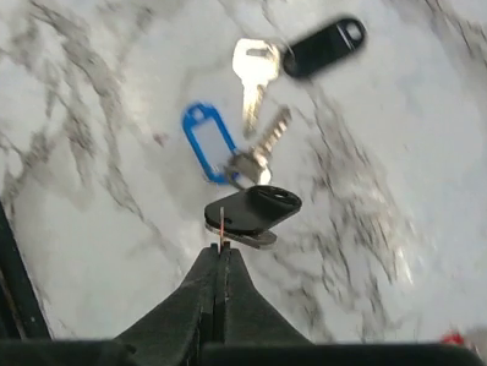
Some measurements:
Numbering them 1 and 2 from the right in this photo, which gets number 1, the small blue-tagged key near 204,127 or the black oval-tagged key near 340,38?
the black oval-tagged key

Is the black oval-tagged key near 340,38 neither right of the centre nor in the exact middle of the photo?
no

